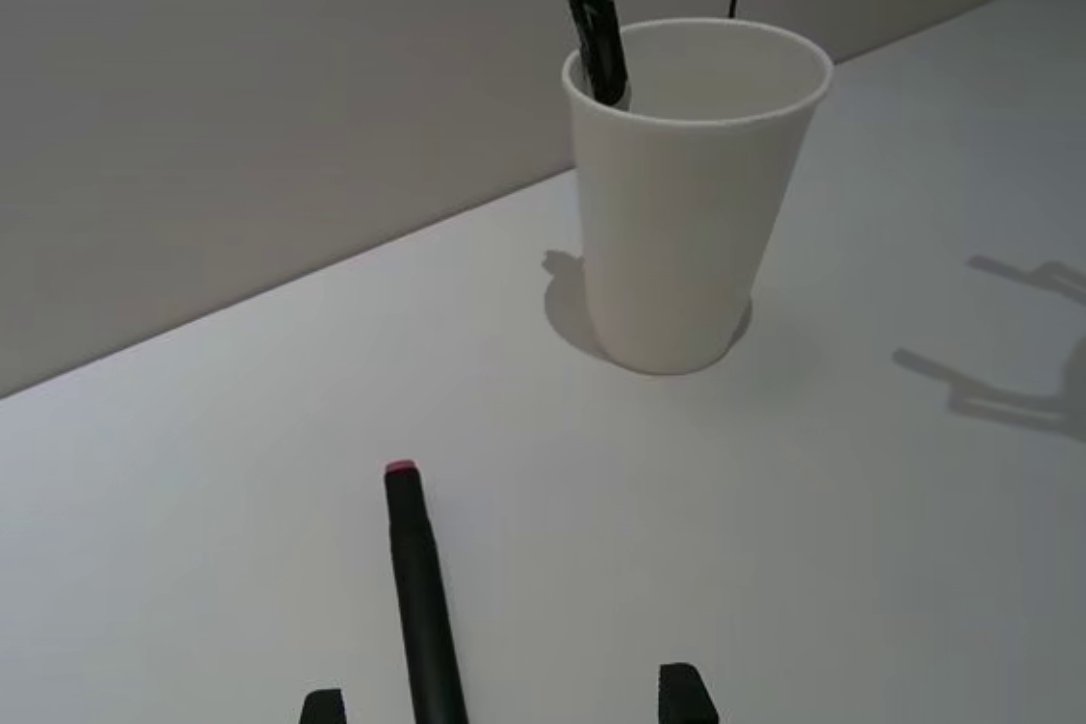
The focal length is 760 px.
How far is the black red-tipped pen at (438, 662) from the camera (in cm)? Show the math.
Physical size ~ 1.6 cm
Endpoints: (406, 668), (458, 659)
Size in the image = sqrt((458 - 406)**2 + (668 - 659)**2) = 53 px
Depth = focal length * physical size / size in the image = 760 * 1.6 / 53 = 22.9 cm
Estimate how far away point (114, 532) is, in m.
0.27
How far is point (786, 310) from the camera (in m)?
0.34
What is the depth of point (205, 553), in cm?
26.8
